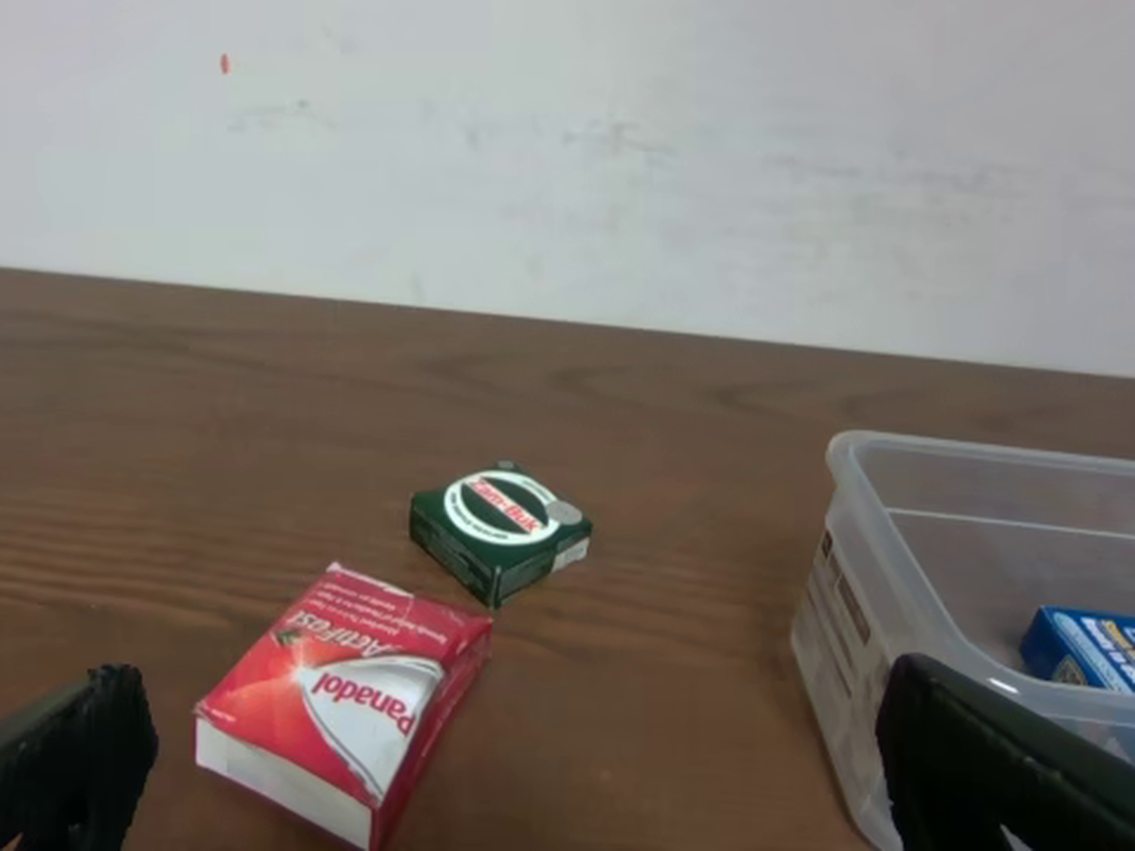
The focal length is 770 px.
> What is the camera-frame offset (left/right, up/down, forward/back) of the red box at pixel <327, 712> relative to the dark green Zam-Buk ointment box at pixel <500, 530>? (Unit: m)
Left by 0.06 meters, down by 0.05 meters, back by 0.10 meters.
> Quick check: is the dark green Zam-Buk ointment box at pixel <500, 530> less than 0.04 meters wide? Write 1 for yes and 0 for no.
0
